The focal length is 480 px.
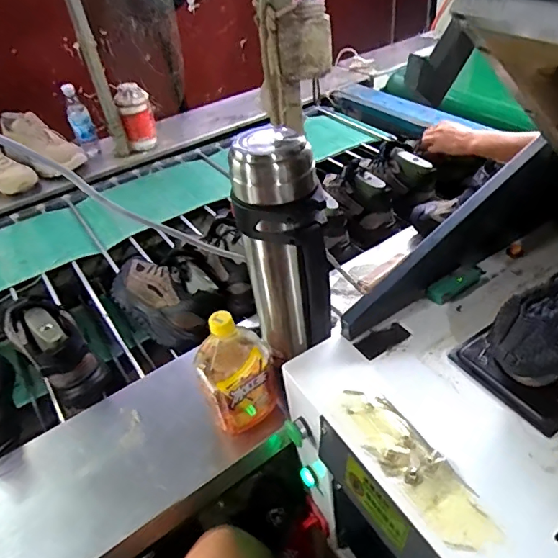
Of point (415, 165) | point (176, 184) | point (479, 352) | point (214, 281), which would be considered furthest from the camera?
point (176, 184)

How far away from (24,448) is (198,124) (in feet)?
4.891

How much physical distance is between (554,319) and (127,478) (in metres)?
0.610

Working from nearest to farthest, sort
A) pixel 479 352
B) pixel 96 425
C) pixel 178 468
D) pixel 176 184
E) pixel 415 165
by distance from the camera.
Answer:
pixel 479 352 < pixel 178 468 < pixel 96 425 < pixel 415 165 < pixel 176 184

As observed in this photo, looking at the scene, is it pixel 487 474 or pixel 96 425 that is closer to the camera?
pixel 487 474

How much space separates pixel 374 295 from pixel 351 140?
125.0 cm

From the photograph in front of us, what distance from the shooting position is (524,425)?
0.524 m

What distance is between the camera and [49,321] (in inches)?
34.00

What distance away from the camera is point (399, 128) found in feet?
6.988

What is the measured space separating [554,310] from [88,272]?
1601mm

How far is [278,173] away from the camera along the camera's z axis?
57.1 centimetres

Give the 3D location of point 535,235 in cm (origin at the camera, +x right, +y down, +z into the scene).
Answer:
(43.4, -7.3, 78.4)

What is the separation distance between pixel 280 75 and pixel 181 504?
60.3cm

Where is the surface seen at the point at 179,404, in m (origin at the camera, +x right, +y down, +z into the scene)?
(-0.158, 0.202, 0.797)

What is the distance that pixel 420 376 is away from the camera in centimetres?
59.6

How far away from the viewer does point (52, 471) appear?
0.746 metres

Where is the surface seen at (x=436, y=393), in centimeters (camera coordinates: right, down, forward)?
(19.2, 13.9, 57.4)

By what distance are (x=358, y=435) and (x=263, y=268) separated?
25.6 centimetres

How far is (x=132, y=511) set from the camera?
0.678 metres

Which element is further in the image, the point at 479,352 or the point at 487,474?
the point at 479,352

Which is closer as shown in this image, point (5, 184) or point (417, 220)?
point (417, 220)

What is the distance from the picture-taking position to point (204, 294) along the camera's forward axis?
96.2 cm

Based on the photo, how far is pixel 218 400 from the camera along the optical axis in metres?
0.683
